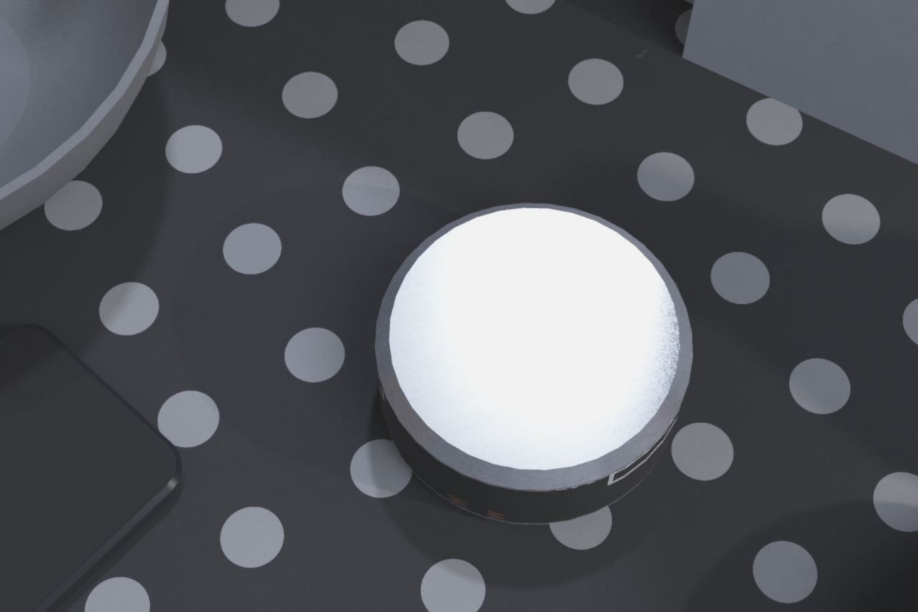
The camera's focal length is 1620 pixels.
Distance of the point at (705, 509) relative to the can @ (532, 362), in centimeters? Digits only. 6.6
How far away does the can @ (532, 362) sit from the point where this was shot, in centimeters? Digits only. 42.5
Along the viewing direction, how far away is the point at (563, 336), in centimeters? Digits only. 42.8
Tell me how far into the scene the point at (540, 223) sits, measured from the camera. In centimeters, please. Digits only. 44.3
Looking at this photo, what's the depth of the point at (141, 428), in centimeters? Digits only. 44.5
